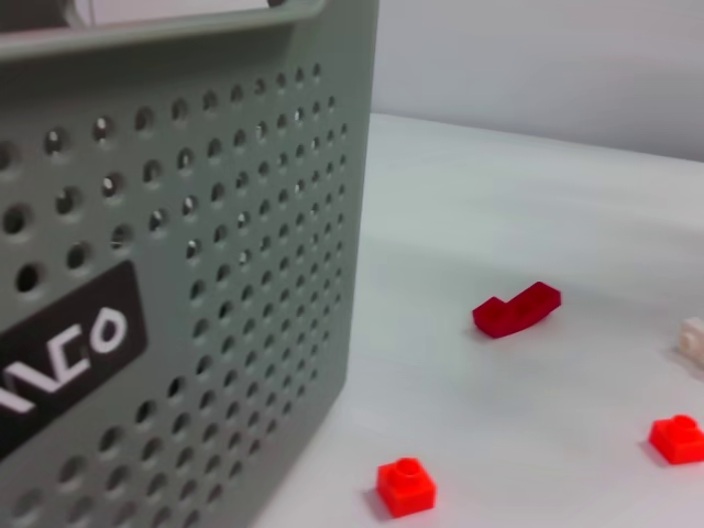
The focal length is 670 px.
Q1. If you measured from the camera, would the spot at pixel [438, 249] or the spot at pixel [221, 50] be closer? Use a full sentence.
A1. In this photo, of the spot at pixel [438, 249] and the spot at pixel [221, 50], the one closer to the camera is the spot at pixel [221, 50].

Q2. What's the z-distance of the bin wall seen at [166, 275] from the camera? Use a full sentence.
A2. Along the camera's viewing axis, the bin wall seen at [166, 275] is 14.2 centimeters out.

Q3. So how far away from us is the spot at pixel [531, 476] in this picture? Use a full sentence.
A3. In camera coordinates, the spot at pixel [531, 476] has a depth of 24.8 centimeters.

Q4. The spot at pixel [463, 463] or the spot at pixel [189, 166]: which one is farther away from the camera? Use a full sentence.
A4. From the camera's viewpoint, the farther of the spot at pixel [463, 463] and the spot at pixel [189, 166] is the spot at pixel [463, 463].

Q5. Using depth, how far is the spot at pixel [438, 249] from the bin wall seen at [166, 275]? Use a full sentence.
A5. As the crow flies, the spot at pixel [438, 249] to the bin wall seen at [166, 275] is 30.8 centimeters.

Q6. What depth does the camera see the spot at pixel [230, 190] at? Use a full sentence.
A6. Seen from the camera, the spot at pixel [230, 190] lies at a depth of 15.8 centimeters.

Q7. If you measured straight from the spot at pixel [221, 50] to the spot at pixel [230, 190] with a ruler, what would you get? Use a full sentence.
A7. Measured in 3D, the distance from the spot at pixel [221, 50] to the spot at pixel [230, 190] is 3.2 centimeters.

